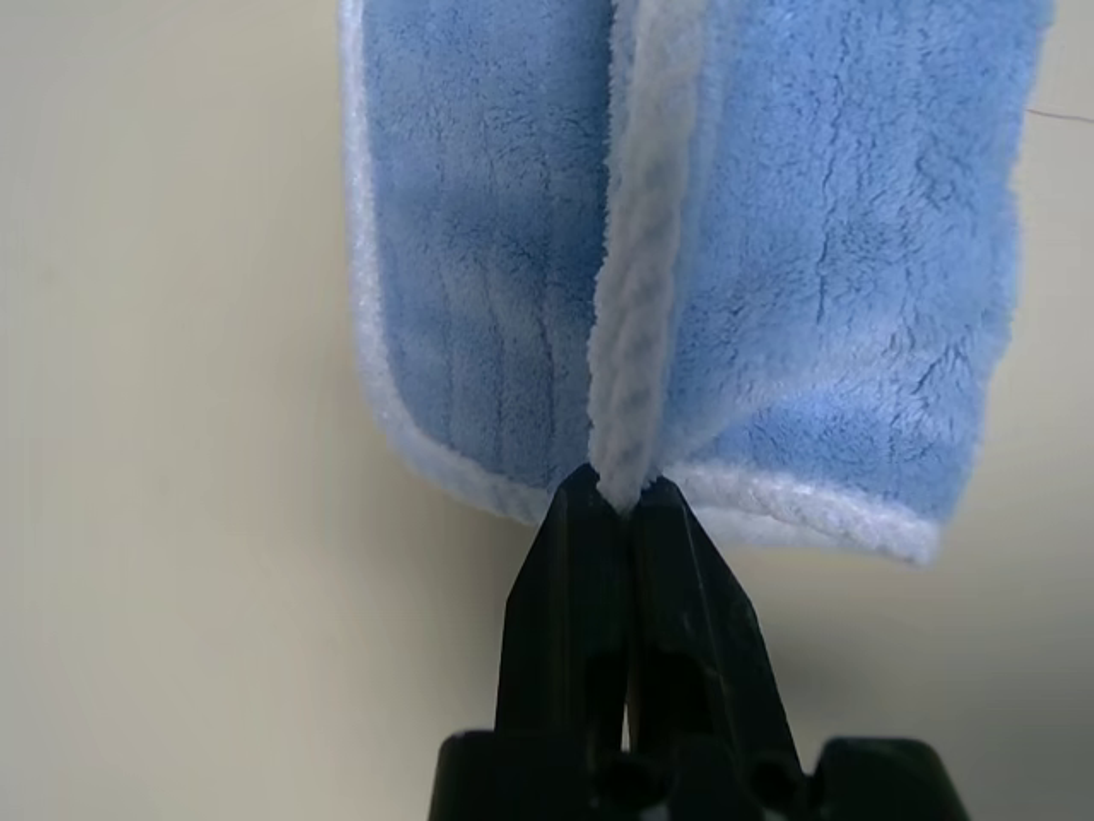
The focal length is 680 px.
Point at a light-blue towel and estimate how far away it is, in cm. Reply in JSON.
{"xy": [749, 295], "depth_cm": 11.3}
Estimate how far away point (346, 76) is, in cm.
12.7
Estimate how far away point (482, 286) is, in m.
0.12
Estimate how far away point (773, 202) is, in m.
0.11
